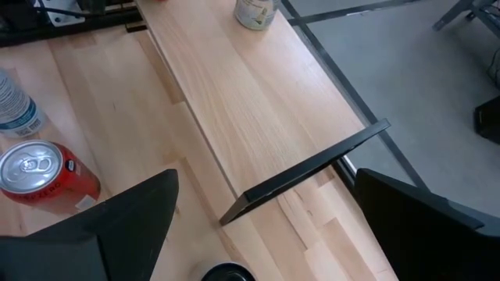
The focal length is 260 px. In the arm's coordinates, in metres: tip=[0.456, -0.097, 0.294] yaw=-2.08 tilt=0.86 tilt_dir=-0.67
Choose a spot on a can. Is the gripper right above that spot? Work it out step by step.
Can: at (49, 183)
Where the gripper would land: (217, 245)
Error right in the picture ≈ -0.174 m
Error up in the picture ≈ 0.040 m
Picture right, in the arm's axes = (cos(yaw), sin(yaw)) = (cos(-2.08), sin(-2.08)) = (-0.487, -0.873)
Picture up, in the arm's axes = (-sin(yaw), cos(yaw)) = (0.873, -0.487)
Move = error right × picture right + error up × picture up = -0.174 × (-0.487, -0.873) + 0.040 × (0.873, -0.487) = (0.120, 0.132) m
Goal = tip + move = (0.456, -0.097) + (0.120, 0.132) = (0.576, 0.035) m
Length of the move = √(0.120² + 0.132²) = 0.178 m
Lined up (within 0.02 m)? 0.178 ≥ 0.02, so no
